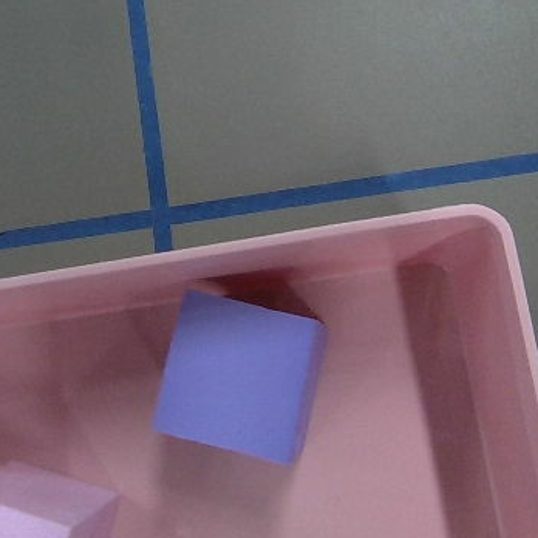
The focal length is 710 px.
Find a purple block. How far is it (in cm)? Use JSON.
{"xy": [241, 373], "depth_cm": 30.4}
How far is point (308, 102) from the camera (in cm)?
39.5
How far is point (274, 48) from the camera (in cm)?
40.4
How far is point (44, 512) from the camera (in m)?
0.309
